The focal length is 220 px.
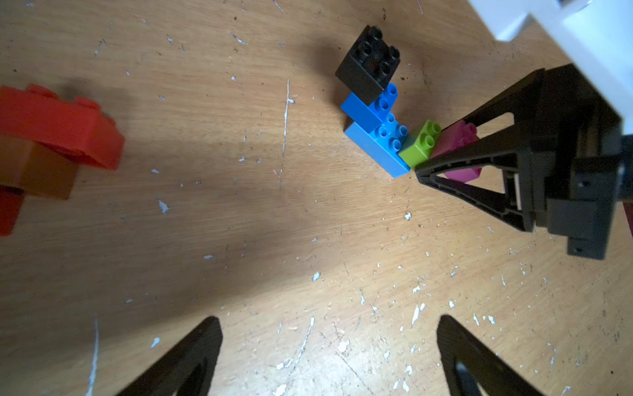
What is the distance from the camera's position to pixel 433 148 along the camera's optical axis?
0.180m

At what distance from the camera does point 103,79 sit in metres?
0.131

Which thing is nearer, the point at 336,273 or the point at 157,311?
the point at 157,311

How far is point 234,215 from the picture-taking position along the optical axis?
150 mm

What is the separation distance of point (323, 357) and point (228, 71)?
0.673 feet

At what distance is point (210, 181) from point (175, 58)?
0.082 m

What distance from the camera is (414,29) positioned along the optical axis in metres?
0.256

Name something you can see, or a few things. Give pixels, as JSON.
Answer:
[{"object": "orange-brown brick", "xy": [41, 172]}, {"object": "red studded plastic brick", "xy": [57, 127]}]

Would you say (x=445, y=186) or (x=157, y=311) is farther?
(x=445, y=186)

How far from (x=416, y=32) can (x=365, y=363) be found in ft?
1.050

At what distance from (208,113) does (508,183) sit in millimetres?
200

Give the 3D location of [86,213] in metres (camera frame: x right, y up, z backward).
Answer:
(-0.128, -0.006, -0.120)

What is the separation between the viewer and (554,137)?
0.353ft

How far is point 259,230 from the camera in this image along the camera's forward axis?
15.5 centimetres

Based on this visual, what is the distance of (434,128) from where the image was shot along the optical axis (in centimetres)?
18.4

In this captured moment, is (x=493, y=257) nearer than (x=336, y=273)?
No

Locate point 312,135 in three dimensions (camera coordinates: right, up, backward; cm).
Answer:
(-0.9, 5.0, -18.2)

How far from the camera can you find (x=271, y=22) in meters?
0.181
